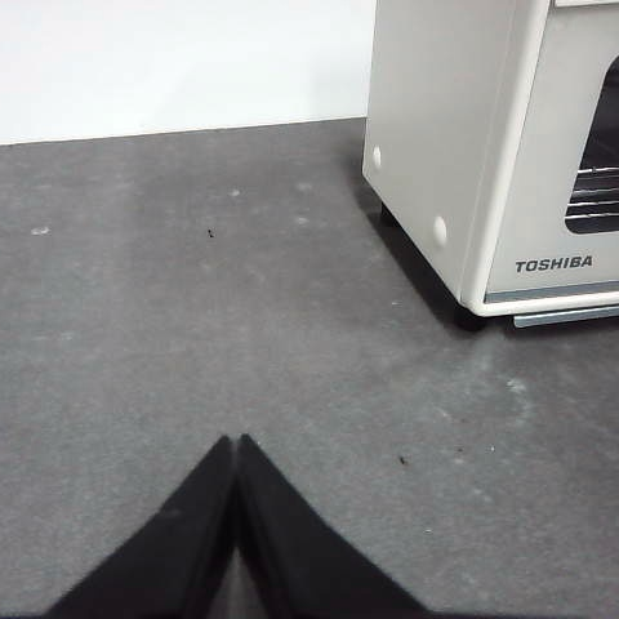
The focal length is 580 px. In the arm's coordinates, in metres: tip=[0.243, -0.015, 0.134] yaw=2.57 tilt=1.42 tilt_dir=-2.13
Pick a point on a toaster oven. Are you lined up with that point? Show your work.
Toaster oven: at (503, 125)
Where the gripper would land if lowered vertically: below the picture
Error right in the picture ≈ 0.120 m
Error up in the picture ≈ 0.177 m
Picture right, in the arm's axes = (cos(yaw), sin(yaw)) = (cos(2.57), sin(2.57)) = (-0.841, 0.541)
Picture up, in the arm's axes = (-sin(yaw), cos(yaw)) = (-0.541, -0.841)
Move = error right × picture right + error up × picture up = 0.120 × (-0.841, 0.541) + 0.177 × (-0.541, -0.841) = (-0.197, -0.084) m
Target = tip + move = (0.243, -0.015) + (-0.197, -0.084) = (0.046, -0.099) m
Length of the move = √((-0.197)² + (-0.084)²) = 0.214 m
Lined up (within 0.02 m)? 0.214 ≥ 0.02, so no
